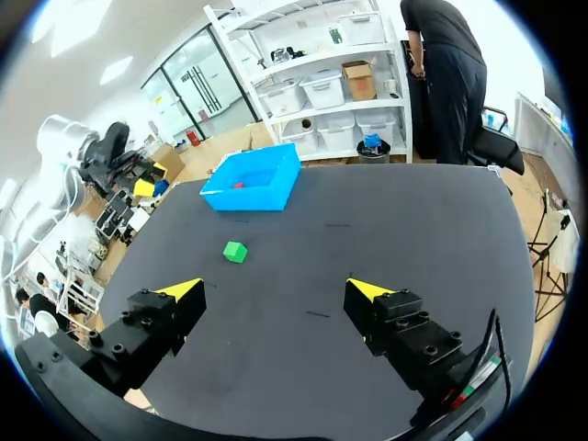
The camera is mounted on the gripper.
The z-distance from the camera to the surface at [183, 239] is 492 mm.
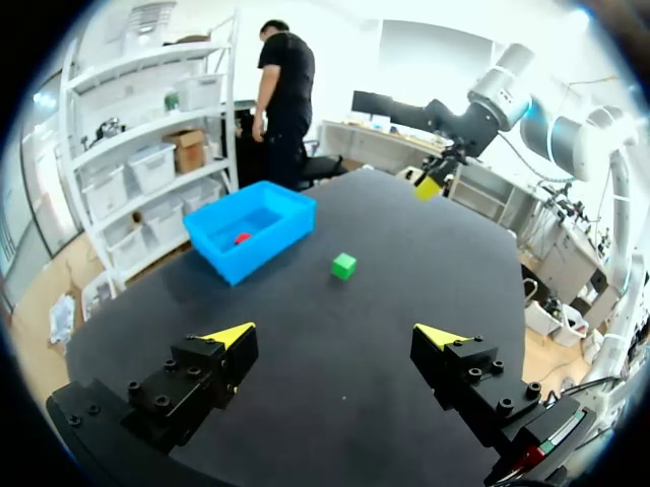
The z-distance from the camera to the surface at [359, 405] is 208 mm.
